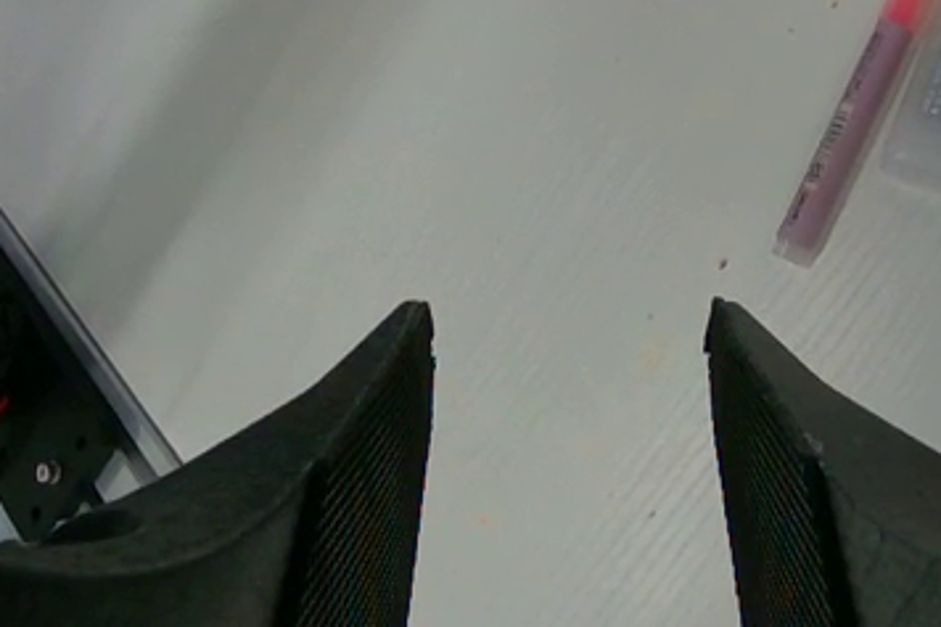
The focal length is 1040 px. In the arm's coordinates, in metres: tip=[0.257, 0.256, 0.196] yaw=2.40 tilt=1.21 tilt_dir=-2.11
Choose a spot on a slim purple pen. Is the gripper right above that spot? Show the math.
Slim purple pen: pixel (870, 88)
Spot straight below the gripper: (874, 412)
Offset right in the image ≈ 0.011 m
Offset up in the image ≈ 0.097 m
Image right, in the arm's axes = (cos(yaw), sin(yaw)) = (cos(2.40), sin(2.40)) = (-0.737, 0.675)
Image up, in the arm's axes = (-sin(yaw), cos(yaw)) = (-0.675, -0.737)
Move = offset right * image right + offset up * image up = 0.011 * (-0.737, 0.675) + 0.097 * (-0.675, -0.737) = (-0.074, -0.064) m
Goal = tip + move = (0.257, 0.256) + (-0.074, -0.064) = (0.183, 0.192) m
Distance to move = sqrt((-0.074)^2 + (-0.064)^2) = 0.098 m
Lined up (within 0.02 m)? 0.098 >= 0.02, so no
